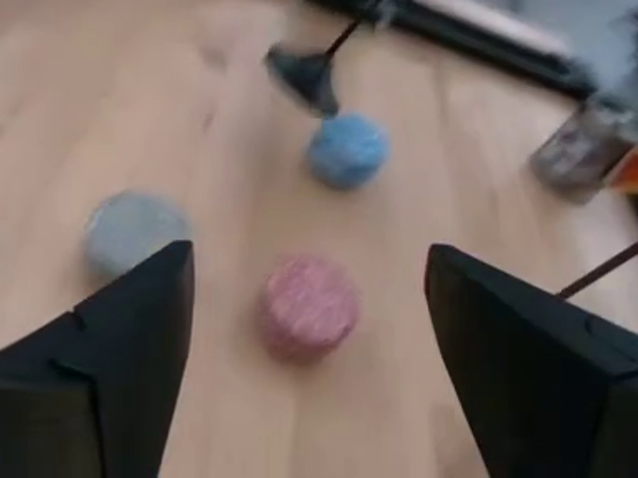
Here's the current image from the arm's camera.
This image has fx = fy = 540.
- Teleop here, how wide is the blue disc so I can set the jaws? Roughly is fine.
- 6 cm
